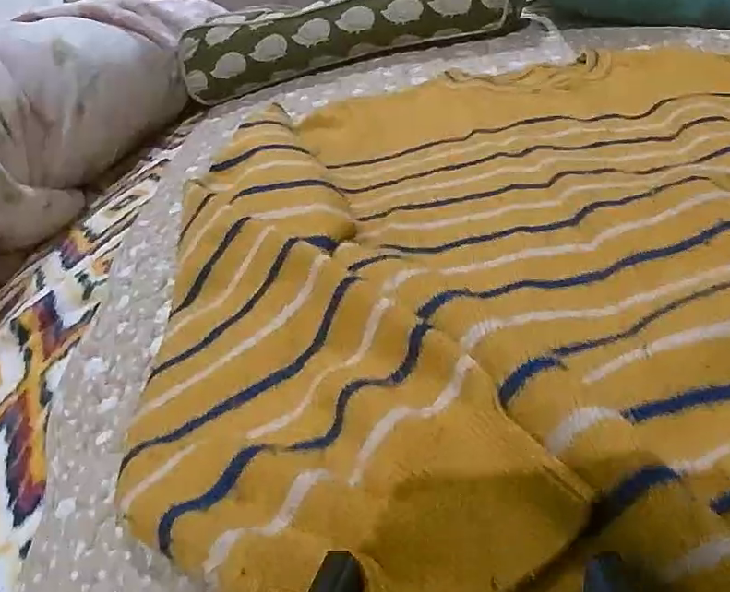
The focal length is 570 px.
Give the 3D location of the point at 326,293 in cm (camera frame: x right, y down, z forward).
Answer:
(-1.4, -0.1, 20.5)

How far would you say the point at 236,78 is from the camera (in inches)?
25.68

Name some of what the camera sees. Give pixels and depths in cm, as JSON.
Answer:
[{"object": "bolster", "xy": [351, 32], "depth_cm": 61.0}, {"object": "sleeve cuff", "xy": [471, 530], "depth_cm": 11.6}, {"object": "yellow sweater", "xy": [618, 318], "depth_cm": 18.1}]

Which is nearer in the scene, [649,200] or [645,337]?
[645,337]

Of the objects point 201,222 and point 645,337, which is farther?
point 201,222

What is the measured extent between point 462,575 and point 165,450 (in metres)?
0.103

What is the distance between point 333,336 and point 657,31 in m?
0.549

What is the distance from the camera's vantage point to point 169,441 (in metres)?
0.171

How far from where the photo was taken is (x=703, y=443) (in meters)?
0.124

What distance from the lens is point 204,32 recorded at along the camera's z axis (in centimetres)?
63.1

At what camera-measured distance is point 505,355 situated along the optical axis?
14.7 cm

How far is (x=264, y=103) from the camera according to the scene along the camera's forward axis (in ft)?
1.990

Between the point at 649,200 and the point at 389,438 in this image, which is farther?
the point at 649,200

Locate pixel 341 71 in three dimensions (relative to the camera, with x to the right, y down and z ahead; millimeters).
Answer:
(-37, -266, 635)

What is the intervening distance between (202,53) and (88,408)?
0.534 metres

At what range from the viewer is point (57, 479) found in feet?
0.653

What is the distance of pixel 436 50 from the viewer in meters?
0.618

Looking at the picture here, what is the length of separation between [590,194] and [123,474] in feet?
0.725
